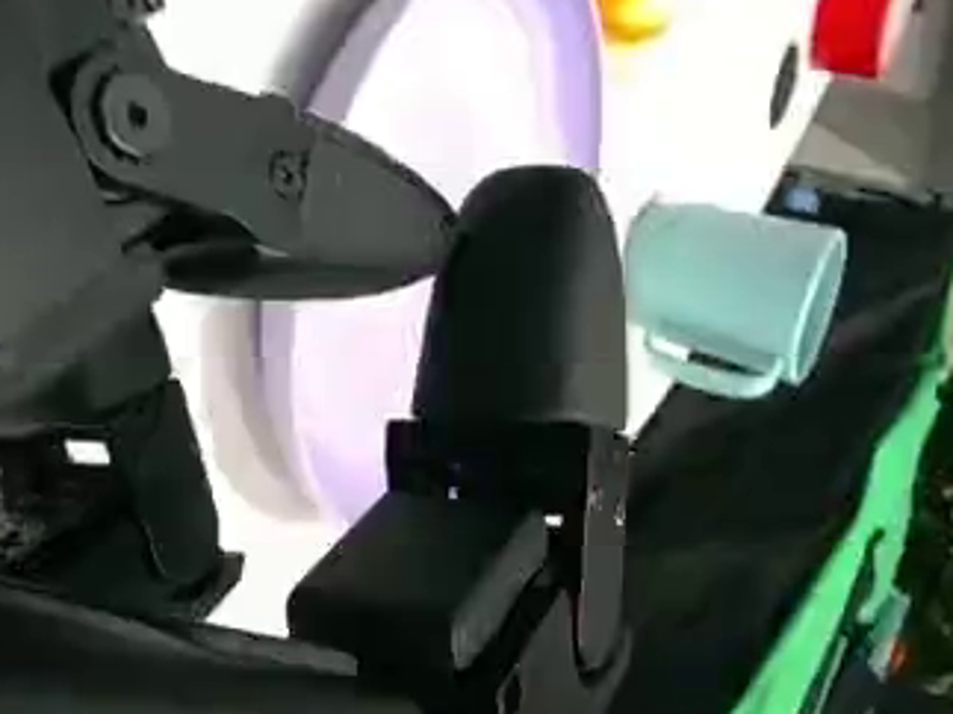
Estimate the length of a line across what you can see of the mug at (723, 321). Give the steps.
Actual size: about 9.2 cm
Edge pixels: (710, 393), (743, 213)
Size in pixels = sqrt((743 - 710)^2 + (393 - 213)^2) = 183 px
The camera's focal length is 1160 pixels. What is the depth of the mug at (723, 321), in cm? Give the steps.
Depth = focal length * actual size / size in pixels = 1160 * 9.2 / 183 = 58.3 cm
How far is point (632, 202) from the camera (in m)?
0.57
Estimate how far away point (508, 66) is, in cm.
40.0
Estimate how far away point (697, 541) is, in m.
1.02
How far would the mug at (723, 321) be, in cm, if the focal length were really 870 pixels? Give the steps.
Depth = focal length * actual size / size in pixels = 870 * 9.2 / 183 = 43.7 cm
